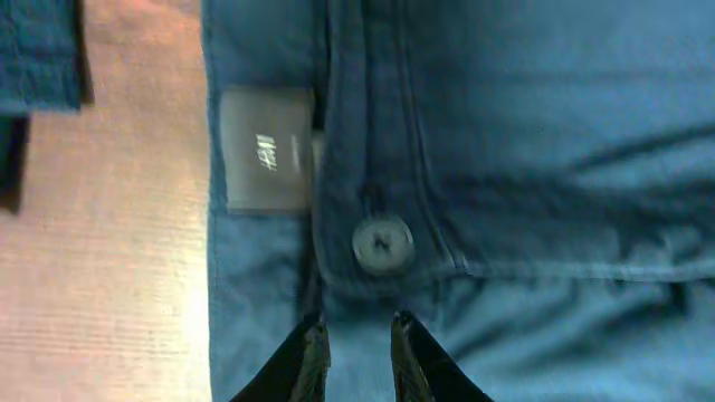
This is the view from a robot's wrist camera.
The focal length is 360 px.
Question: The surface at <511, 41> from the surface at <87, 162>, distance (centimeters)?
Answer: Close to 15.1 cm.

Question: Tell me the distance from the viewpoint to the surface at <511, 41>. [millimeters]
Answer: Close to 123 mm.

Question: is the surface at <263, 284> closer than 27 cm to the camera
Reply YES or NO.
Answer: YES

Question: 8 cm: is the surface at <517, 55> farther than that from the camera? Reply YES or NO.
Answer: YES

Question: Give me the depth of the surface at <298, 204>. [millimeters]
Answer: The depth is 126 mm.

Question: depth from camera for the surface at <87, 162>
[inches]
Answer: About 4.8 in.

